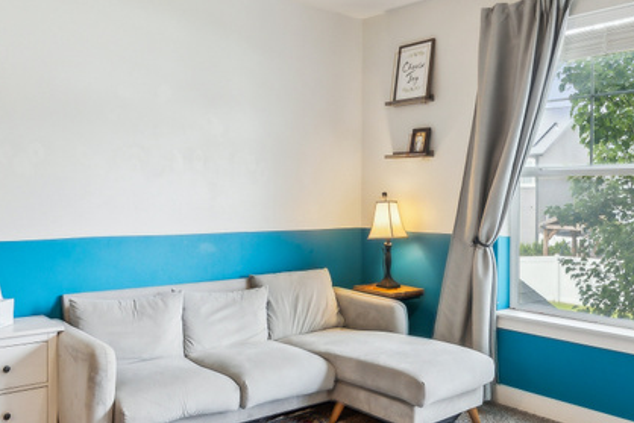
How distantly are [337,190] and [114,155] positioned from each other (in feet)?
6.09

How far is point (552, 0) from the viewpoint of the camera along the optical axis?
372 centimetres

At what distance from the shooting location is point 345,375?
11.6 ft

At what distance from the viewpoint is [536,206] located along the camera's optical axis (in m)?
4.04

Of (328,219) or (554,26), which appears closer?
(554,26)

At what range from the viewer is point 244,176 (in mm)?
4342

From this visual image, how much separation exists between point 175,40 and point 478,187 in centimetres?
220

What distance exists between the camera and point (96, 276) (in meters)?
3.66

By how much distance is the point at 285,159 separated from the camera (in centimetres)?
457

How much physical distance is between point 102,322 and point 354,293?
5.77ft

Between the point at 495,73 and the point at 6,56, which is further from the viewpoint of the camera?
the point at 495,73

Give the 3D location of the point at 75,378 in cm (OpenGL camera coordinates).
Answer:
(-114, -79, -289)

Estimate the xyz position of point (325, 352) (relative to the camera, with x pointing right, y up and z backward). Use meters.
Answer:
(0.05, -0.82, -3.62)

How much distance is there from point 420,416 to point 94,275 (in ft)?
6.69

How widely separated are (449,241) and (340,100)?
1.44 m

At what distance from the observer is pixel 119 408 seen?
279 cm

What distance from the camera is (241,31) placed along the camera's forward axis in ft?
14.1

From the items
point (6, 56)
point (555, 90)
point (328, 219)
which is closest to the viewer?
point (6, 56)

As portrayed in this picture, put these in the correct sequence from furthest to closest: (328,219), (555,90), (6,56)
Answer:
1. (328,219)
2. (555,90)
3. (6,56)

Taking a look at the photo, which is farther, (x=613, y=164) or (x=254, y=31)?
(x=254, y=31)

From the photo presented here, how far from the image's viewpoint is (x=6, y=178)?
3.33m

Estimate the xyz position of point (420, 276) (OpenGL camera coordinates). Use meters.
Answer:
(0.77, -0.48, -4.58)

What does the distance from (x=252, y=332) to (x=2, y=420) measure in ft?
4.85
